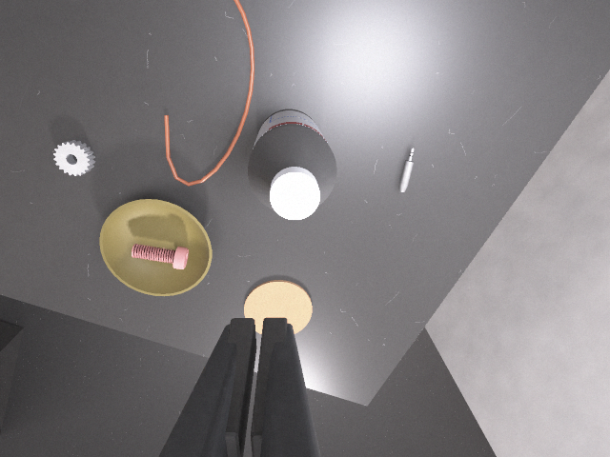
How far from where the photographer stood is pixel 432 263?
45.0 centimetres

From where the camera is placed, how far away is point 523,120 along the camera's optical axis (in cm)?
38.6

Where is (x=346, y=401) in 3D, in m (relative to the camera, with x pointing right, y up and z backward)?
(0.162, -0.677, -1.432)

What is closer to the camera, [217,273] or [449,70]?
[449,70]

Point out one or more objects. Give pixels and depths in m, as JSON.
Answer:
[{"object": "plug", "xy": [406, 172], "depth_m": 0.392}, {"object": "coaster", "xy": [278, 304], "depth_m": 0.456}, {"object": "gear", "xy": [69, 161], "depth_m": 0.366}, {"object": "bolt", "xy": [162, 254], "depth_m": 0.397}, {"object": "bowl", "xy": [159, 233], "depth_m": 0.409}, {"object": "bottle", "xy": [294, 154], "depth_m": 0.237}]

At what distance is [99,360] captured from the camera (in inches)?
50.47

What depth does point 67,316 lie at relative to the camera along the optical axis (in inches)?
47.33

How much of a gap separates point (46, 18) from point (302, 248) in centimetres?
32.7

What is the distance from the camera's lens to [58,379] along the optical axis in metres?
1.305

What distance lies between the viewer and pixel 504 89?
0.372m

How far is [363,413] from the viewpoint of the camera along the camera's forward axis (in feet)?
4.806

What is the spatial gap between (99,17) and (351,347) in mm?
461

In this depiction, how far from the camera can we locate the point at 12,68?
33.9cm

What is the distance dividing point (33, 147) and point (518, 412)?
0.752 metres

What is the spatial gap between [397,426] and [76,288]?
57.39 inches

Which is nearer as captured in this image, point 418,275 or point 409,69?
point 409,69

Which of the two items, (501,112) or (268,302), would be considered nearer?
(501,112)

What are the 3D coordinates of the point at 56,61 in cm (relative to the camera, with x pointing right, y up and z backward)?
(-23.0, 15.5, -33.9)
